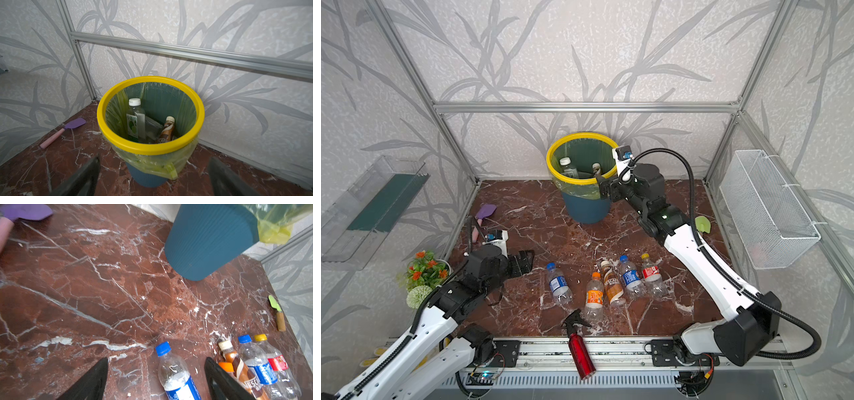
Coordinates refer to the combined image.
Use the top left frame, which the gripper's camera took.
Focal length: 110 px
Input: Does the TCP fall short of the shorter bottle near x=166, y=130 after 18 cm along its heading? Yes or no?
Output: Yes
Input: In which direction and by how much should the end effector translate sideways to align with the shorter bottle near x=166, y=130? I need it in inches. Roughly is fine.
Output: For the shorter bottle near x=166, y=130: 2 in to the right.
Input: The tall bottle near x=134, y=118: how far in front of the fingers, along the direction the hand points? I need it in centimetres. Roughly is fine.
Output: Approximately 24 cm.
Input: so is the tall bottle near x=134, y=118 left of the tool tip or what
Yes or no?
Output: Yes
